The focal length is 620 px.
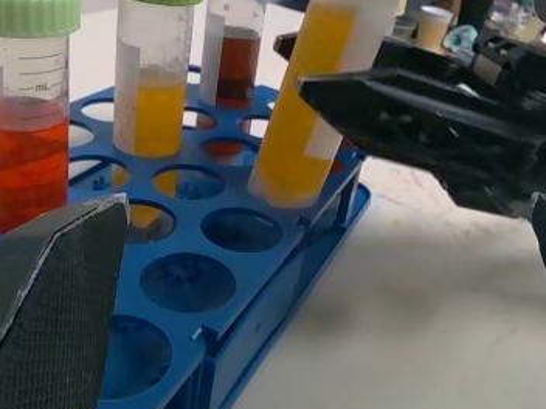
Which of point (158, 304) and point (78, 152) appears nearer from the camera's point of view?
point (158, 304)

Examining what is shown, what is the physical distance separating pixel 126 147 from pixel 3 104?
0.256 ft

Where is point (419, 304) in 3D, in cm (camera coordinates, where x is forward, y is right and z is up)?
(26.3, 6.2, -4.2)

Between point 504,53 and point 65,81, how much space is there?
0.154 metres

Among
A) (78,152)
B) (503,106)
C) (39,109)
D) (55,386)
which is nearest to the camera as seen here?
(55,386)

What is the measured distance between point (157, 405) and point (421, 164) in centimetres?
11.5

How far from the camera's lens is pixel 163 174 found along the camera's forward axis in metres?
0.243

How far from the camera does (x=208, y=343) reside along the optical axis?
168 millimetres

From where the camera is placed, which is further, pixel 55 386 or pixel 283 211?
pixel 283 211

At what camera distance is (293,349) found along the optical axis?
22.8 centimetres

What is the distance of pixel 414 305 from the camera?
262 mm

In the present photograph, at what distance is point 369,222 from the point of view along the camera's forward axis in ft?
1.044

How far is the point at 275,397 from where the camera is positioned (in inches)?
8.15

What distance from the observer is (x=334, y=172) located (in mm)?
262

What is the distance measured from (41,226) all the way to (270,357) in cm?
15.6

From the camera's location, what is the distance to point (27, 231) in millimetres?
78

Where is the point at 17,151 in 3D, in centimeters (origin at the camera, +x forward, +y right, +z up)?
(17.8, -7.4, 1.6)

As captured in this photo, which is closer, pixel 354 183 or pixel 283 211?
pixel 283 211

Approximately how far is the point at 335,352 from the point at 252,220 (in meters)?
0.058

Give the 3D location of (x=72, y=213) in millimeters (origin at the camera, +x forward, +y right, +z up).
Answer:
(85, -28, -1)

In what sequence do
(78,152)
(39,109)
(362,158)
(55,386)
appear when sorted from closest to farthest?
(55,386), (39,109), (78,152), (362,158)

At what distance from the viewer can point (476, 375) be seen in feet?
0.757

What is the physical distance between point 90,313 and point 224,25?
22.4cm
